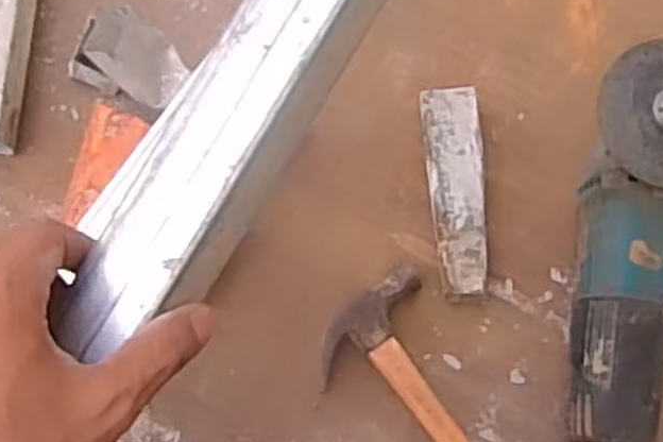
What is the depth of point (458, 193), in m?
0.583
